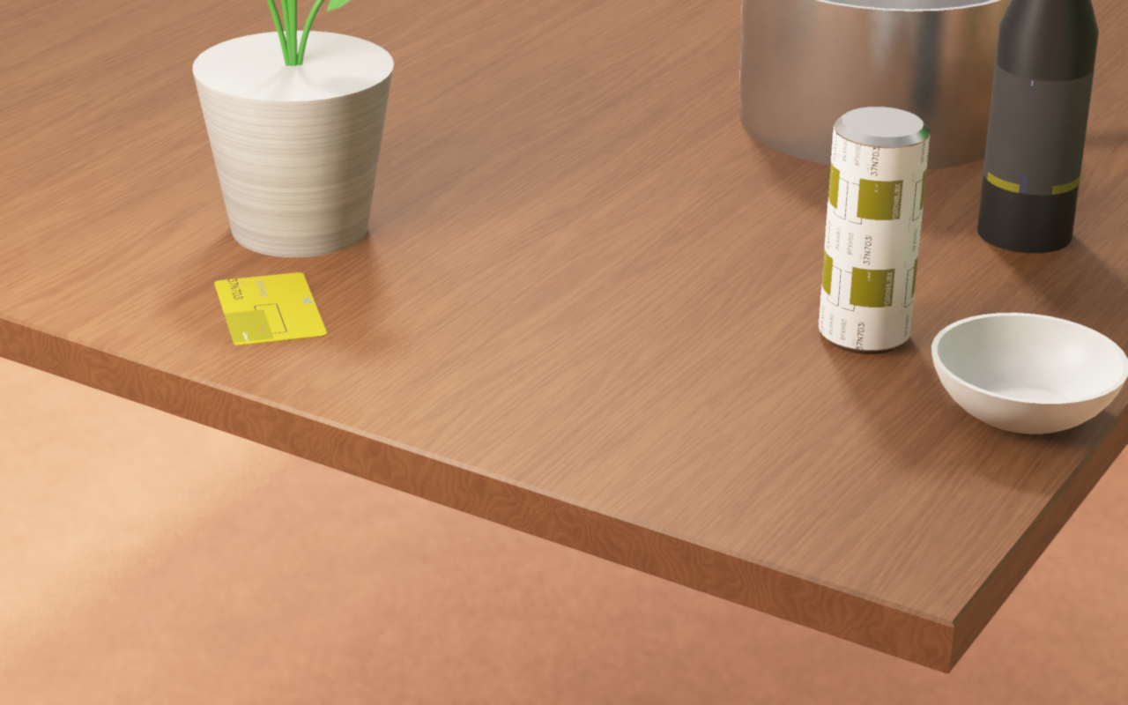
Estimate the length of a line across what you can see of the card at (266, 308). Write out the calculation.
Real size ≈ 5.3 cm
Opposite edges: (224, 313), (314, 303)
Size in pixels = √((314 − 224)² + (313 − 303)²) = 91 px
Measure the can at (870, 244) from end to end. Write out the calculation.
Real size ≈ 14.0 cm
Opposite edges: (861, 353), (883, 108)
Size in pixels = √((883 − 861)² + (353 − 108)²) = 246 px
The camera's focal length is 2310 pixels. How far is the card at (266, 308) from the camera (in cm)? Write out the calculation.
Distance from the camera = focal length × real size / size in pixels = 2310 × 5.3 / 91 = 134.5 cm
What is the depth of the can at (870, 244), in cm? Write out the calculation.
Distance from the camera = focal length × real size / size in pixels = 2310 × 14.0 / 246 = 131.5 cm
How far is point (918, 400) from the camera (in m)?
1.279
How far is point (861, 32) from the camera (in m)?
1.520
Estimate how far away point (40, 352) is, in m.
1.347
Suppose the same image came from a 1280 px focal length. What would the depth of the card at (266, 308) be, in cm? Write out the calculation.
Distance from the camera = focal length × real size / size in pixels = 1280 × 5.3 / 91 = 74.5 cm
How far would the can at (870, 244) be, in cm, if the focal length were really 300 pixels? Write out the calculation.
Distance from the camera = focal length × real size / size in pixels = 300 × 14.0 / 246 = 17.1 cm
